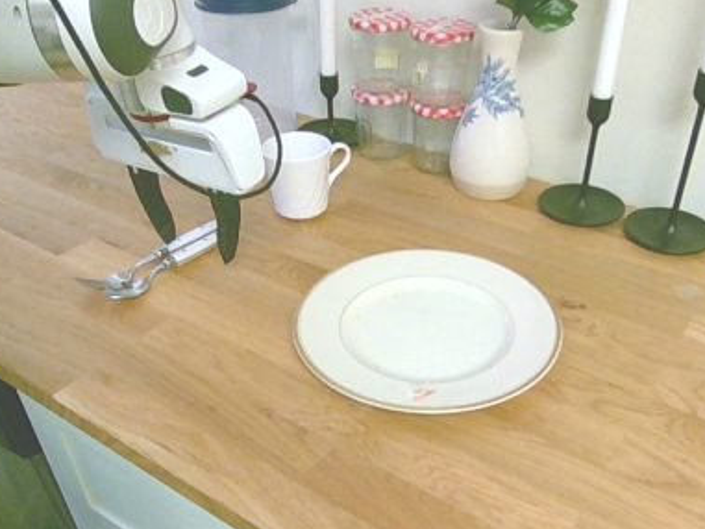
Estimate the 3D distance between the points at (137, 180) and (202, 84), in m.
0.176
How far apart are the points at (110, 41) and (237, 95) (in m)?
0.144
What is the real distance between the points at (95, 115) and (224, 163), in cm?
16.6
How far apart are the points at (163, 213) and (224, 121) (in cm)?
18.4
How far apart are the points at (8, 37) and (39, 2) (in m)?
0.037
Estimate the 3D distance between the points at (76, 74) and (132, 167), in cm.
21.2
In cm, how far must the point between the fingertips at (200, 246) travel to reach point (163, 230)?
4.4
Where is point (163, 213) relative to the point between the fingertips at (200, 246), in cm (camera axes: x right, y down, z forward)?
-3.8, -3.5, -0.7
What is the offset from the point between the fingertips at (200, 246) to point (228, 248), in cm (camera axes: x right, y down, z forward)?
3.8, 0.6, -3.7
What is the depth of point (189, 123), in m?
0.639
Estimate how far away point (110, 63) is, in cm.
52.8
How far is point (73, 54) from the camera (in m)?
0.522
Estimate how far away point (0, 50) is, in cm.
52.4
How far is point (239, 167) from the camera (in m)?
0.658
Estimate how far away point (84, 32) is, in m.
0.509
